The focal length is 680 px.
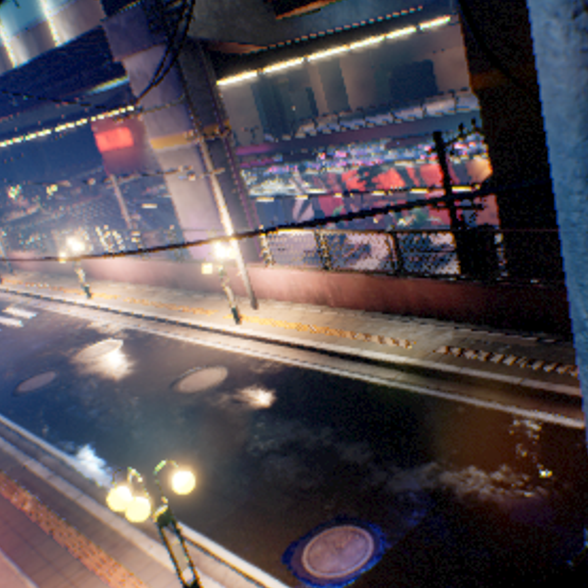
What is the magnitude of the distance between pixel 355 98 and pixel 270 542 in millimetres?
68135

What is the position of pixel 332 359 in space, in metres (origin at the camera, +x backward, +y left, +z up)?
(-15.84, -0.92, -1.57)

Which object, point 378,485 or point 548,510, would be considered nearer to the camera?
point 548,510

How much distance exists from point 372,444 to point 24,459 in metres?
7.88

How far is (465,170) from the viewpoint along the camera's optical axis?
41.4 metres

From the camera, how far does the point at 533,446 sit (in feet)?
34.9

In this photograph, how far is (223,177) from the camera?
2366 cm

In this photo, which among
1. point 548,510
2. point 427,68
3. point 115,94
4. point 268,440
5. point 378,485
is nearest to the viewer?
point 548,510

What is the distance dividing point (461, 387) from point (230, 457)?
184 inches

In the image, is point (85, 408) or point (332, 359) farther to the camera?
point (85, 408)

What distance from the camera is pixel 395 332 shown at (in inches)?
624

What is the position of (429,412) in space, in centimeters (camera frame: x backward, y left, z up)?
(-1248, -255, -223)

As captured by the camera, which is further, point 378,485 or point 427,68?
point 427,68

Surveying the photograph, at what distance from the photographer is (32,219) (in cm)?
5700

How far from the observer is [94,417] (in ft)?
54.3

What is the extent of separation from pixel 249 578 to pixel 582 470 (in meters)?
5.13

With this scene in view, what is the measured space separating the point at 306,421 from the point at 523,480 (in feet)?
15.6

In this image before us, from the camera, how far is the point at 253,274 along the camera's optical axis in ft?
67.9

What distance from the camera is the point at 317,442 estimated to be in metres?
12.6

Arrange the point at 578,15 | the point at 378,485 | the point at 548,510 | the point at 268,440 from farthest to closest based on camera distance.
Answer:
the point at 268,440 > the point at 378,485 > the point at 548,510 > the point at 578,15

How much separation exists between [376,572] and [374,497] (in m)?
1.64

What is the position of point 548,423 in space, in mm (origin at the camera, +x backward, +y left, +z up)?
(-11115, -4269, -2179)

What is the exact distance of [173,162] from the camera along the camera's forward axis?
2459 cm
